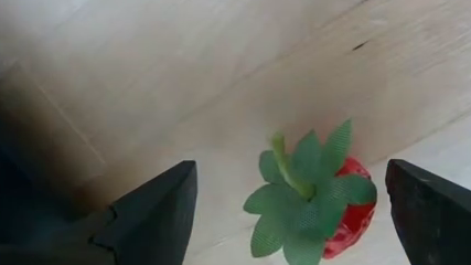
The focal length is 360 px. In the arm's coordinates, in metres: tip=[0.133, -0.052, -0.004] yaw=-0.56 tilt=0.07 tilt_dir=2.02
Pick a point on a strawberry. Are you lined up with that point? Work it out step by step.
Strawberry: at (318, 203)
Going straight down, the gripper lands at: (282, 175)
Gap right in the image ≈ 0.010 m
Gap up in the image ≈ -0.003 m
Image right, in the arm's axes = (cos(yaw), sin(yaw)) = (cos(-0.56), sin(-0.56)) = (0.847, -0.531)
Image up, in the arm's axes = (-sin(yaw), cos(yaw)) = (0.531, 0.847)
Move = gap right × image right + gap up × image up = 0.010 × (0.847, -0.531) + (-0.003) × (0.531, 0.847) = (0.007, -0.008) m
Target = tip + move = (0.133, -0.052) + (0.007, -0.008) = (0.140, -0.060) m
Length of the move = √(0.007² + (-0.008)²) = 0.011 m
Lined up (within 0.02 m)? 0.011 < 0.02, so yes
